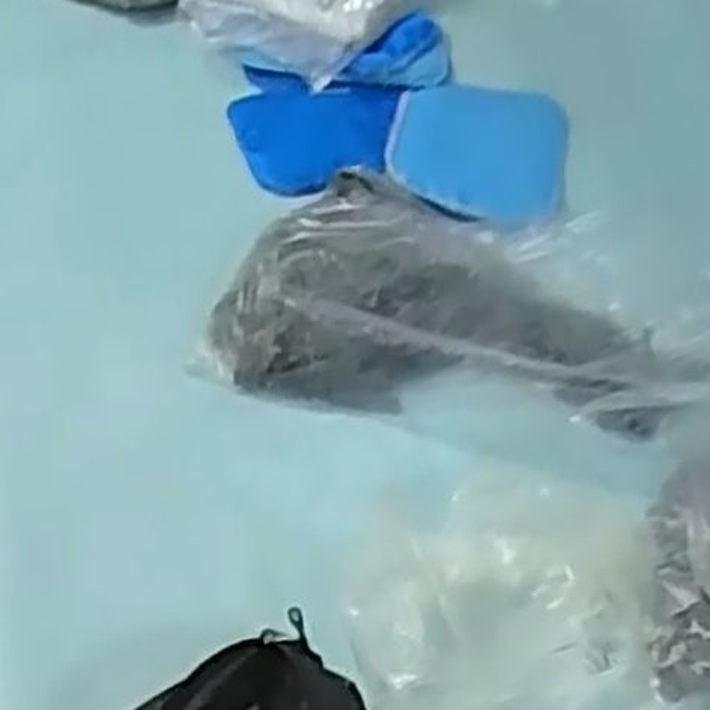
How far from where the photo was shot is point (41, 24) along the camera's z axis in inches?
45.42

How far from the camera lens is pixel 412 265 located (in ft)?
2.609

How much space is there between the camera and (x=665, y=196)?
1134mm

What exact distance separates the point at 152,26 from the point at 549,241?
19.13 inches

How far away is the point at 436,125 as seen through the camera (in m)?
0.990

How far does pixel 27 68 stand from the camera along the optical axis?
4.006 ft

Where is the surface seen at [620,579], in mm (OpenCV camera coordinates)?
(156, 133, 680)

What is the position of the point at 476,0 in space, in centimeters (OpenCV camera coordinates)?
(12.4, -36.4, 116.8)

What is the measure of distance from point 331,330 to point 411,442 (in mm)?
92

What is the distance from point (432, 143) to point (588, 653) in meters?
0.482

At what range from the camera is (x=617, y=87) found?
1172 millimetres

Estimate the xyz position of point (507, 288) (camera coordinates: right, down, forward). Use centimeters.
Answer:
(11.0, -4.9, 82.6)

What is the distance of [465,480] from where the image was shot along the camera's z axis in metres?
0.716

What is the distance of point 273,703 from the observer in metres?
0.617

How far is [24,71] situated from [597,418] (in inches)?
30.73

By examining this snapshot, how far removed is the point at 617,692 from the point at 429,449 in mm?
189

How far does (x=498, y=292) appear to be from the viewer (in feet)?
2.670

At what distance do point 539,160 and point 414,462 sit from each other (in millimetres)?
347
